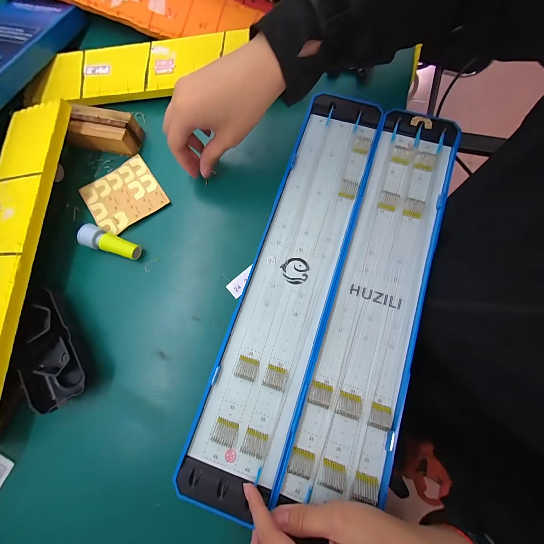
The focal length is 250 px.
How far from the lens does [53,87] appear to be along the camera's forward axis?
324 millimetres

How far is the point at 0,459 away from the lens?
0.775 ft

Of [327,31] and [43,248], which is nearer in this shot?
[327,31]

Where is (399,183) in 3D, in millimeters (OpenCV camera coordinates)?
(146, -102, 290)

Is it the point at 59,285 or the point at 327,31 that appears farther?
the point at 59,285

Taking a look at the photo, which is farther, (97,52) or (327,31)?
(97,52)

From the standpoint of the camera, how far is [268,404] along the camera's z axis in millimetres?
240

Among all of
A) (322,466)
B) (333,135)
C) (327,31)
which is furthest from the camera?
(333,135)

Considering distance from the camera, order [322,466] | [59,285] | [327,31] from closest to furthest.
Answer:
1. [327,31]
2. [322,466]
3. [59,285]

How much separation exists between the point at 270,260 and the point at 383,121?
0.219m

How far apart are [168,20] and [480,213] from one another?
454 mm

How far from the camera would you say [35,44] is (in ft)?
1.012

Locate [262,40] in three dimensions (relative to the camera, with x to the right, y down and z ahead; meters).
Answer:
(-0.008, -0.180, 0.196)

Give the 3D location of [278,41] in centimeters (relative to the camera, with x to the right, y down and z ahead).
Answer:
(0.5, -17.7, 19.3)

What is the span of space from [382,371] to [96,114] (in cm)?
42.3

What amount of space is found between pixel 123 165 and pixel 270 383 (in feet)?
0.997

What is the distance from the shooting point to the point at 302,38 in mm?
195

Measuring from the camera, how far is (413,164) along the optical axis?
0.954 ft

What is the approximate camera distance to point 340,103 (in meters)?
0.312

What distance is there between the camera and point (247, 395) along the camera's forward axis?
0.242m

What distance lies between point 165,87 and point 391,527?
1.596 feet

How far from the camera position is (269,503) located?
21.2cm

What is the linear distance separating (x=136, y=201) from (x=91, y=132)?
90 millimetres
